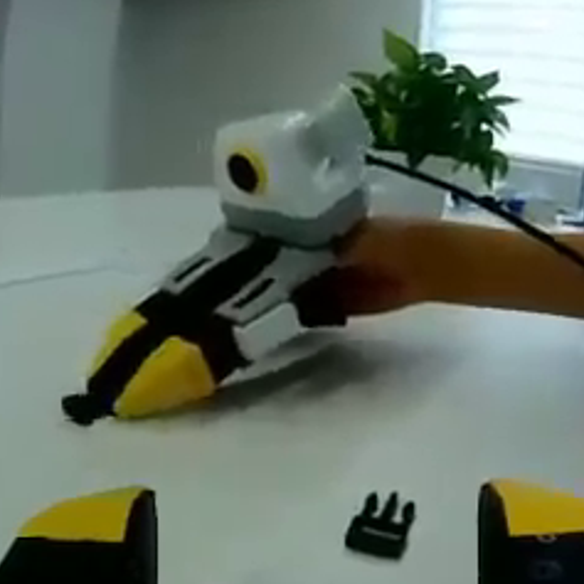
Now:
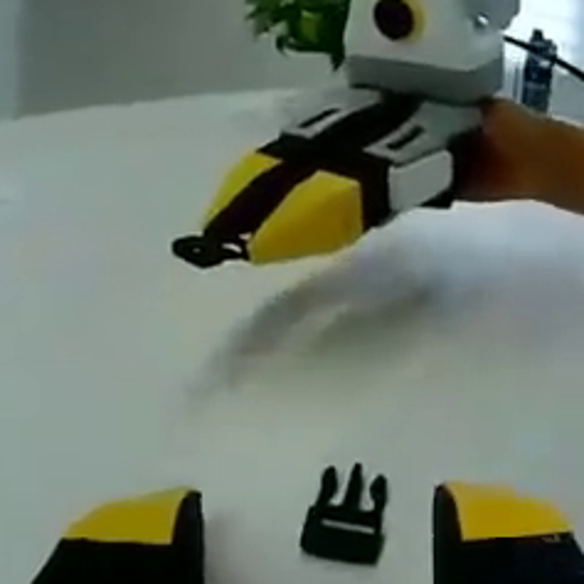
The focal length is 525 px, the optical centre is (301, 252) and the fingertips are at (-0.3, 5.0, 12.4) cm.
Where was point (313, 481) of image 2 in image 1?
[358, 502]
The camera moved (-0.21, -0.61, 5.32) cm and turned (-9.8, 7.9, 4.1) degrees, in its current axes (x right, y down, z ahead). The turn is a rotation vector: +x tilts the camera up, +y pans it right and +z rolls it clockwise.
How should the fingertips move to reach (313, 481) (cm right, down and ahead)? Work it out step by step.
Same point in image 1: (358, 502)
Lens distortion: too large to triangulate
Depth ≈ 14.4 cm
Right of the camera ≈ 0.3 cm
Down from the camera ≈ 6.7 cm
From the fingertips = (right, down, depth) − fingertips = (0.3, 6.7, 14.4) − (-0.3, 5.0, 12.4) = (0.6, 1.7, 2.0) cm
Between the fingers? no
